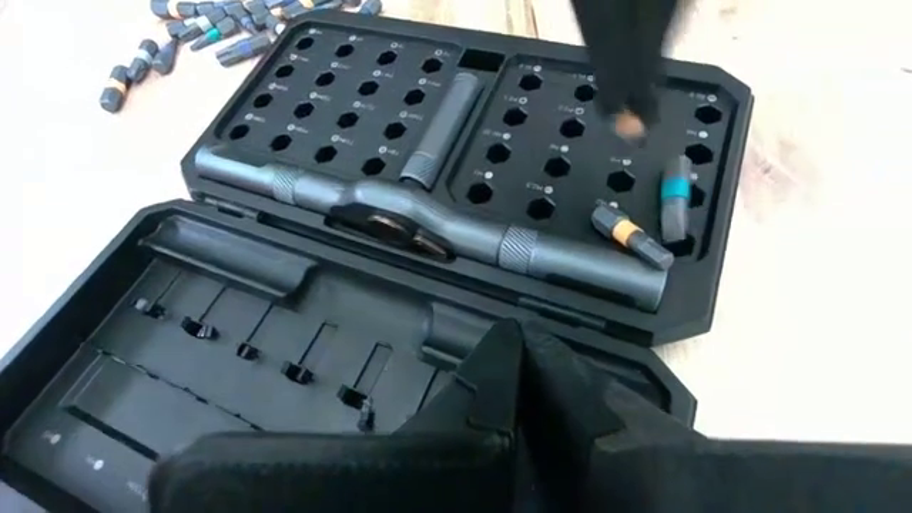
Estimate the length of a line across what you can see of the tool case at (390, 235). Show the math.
Actual size ≈ 19.2 cm
Edge pixels: (70, 286), (736, 181)
Size in the image = √((736 - 70)² + (286 - 181)²) = 674 px
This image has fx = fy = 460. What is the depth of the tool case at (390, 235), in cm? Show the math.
Depth = focal length × actual size / size in the image = 460 × 19.2 / 674 = 13.1 cm
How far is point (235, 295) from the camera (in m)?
0.14
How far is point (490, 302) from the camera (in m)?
0.12
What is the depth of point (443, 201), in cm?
13.0
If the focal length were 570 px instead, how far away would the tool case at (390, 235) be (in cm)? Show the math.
Depth = focal length × actual size / size in the image = 570 × 19.2 / 674 = 16.2 cm
